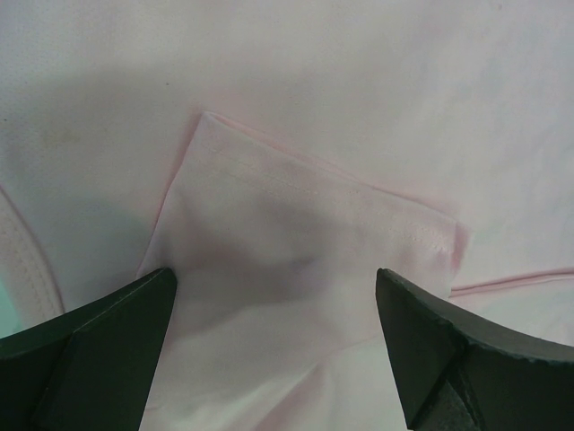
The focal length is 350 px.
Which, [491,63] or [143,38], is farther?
[491,63]

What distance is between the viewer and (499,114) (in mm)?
190

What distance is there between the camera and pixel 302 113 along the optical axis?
15.1cm

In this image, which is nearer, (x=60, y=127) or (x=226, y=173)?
(x=60, y=127)

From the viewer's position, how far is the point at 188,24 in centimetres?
12.6

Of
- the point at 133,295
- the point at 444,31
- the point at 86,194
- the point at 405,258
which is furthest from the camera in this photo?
the point at 405,258

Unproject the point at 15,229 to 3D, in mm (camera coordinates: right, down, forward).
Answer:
(-101, 4, 126)

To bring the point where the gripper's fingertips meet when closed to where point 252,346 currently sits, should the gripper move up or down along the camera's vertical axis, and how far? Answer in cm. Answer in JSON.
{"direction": "down", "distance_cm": 3.9}

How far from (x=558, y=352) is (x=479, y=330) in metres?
0.019

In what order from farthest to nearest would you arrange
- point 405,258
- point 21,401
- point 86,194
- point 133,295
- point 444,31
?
point 405,258, point 444,31, point 86,194, point 133,295, point 21,401

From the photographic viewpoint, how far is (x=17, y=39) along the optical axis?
0.365 ft

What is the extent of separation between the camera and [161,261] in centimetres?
14.8

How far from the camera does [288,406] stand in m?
0.196

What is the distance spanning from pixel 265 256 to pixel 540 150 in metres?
0.179

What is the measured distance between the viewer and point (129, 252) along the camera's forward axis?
142 mm

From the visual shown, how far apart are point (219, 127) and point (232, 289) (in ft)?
0.241

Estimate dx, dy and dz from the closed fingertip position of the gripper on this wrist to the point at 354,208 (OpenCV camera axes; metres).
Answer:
(0.039, -0.029, 0.026)

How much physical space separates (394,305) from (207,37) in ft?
0.392

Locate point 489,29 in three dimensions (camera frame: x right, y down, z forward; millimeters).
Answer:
(98, -94, 172)

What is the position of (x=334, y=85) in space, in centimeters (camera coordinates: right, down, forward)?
(1.8, -5.8, 15.2)

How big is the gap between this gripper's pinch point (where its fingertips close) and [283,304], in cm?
3.3

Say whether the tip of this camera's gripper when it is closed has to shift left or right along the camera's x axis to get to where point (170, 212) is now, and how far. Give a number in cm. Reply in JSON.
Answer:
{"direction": "left", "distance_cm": 4.2}

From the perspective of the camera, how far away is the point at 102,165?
130mm

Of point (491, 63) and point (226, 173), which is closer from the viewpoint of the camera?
point (226, 173)

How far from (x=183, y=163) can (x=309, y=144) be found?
5.5 centimetres

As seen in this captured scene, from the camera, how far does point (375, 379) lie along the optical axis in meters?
0.216

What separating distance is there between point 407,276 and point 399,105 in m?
0.094
